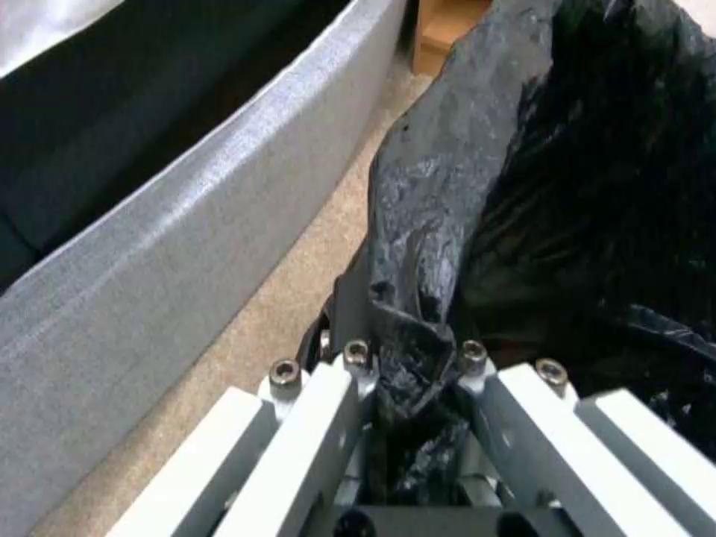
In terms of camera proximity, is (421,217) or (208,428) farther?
(421,217)

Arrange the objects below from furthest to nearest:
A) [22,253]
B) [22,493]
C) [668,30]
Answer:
1. [22,493]
2. [22,253]
3. [668,30]

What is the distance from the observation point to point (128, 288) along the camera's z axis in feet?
1.074

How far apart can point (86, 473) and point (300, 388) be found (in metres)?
0.421

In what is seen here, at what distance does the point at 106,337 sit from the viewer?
0.329 m

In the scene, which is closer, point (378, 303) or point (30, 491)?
point (378, 303)

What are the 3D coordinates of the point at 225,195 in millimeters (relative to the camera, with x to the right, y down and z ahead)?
(-139, -56, 380)

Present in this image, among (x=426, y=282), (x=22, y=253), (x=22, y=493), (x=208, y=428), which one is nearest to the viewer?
(x=208, y=428)

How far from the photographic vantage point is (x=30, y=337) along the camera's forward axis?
0.277 m

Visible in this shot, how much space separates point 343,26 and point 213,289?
12.68 inches

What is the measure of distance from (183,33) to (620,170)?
1.112 ft

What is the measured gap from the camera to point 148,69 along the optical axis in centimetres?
30.4

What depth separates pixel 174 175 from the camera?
13.88 inches

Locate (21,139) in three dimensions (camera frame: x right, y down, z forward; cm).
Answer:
(-22.9, -6.5, 24.4)

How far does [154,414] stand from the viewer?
42.2 cm

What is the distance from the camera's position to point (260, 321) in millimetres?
483

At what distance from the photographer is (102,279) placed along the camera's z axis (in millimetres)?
306

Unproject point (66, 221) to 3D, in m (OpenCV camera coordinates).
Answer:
(-0.242, -0.027, 0.297)

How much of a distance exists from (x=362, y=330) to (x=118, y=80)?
0.951ft

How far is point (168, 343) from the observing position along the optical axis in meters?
0.399

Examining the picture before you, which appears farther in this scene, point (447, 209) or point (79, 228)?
point (79, 228)

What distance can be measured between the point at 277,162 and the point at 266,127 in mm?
35

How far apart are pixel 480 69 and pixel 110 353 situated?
14.49 inches
